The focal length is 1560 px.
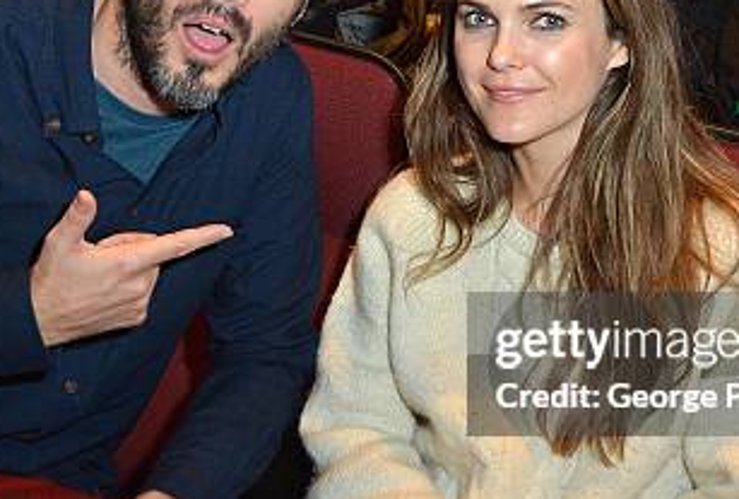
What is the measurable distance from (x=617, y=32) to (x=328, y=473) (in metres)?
0.58

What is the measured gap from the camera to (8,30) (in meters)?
1.68

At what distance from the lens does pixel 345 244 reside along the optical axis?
6.58ft

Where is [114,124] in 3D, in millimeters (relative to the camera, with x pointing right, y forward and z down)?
(-282, 1713, -138)

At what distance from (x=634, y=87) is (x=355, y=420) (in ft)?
1.59

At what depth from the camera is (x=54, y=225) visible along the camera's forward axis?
1687 millimetres

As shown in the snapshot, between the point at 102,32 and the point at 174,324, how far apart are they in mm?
343

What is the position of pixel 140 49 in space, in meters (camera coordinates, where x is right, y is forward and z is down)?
(-0.25, 1.68, -0.22)

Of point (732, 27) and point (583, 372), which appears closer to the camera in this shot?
point (583, 372)

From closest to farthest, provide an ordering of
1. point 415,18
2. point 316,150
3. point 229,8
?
point 229,8
point 316,150
point 415,18

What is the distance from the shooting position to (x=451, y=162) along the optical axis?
178 centimetres

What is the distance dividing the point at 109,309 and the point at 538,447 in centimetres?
49

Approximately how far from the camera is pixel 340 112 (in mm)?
1950

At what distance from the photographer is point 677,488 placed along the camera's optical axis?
1.69 metres

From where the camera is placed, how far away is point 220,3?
1.64 m

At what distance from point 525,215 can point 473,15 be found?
0.76ft

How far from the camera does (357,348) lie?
5.85ft

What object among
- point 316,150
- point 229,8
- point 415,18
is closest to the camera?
point 229,8

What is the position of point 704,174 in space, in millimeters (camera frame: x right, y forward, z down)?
(359, 1680, -80)

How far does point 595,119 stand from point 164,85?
48 cm

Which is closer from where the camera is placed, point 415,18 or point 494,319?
point 494,319

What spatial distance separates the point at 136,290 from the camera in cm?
156
